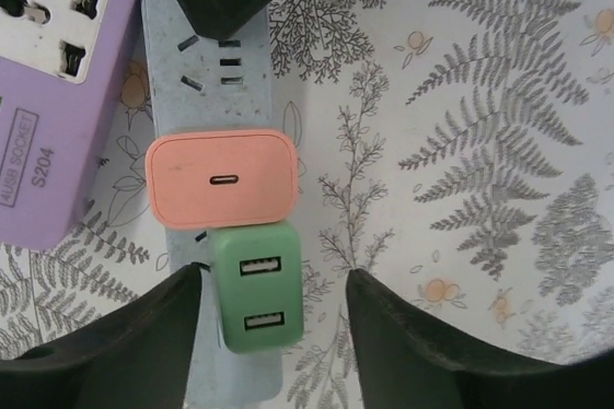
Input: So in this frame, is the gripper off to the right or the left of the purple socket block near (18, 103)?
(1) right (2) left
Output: 1
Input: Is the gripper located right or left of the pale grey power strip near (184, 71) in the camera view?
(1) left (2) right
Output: 2
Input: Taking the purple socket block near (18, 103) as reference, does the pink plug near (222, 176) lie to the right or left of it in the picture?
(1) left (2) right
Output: 2
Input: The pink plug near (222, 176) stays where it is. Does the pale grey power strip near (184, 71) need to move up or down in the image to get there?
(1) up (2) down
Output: 2
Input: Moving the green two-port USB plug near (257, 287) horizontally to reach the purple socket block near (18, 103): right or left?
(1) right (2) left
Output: 2
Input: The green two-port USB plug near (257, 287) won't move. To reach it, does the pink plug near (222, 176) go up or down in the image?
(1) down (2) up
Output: 1
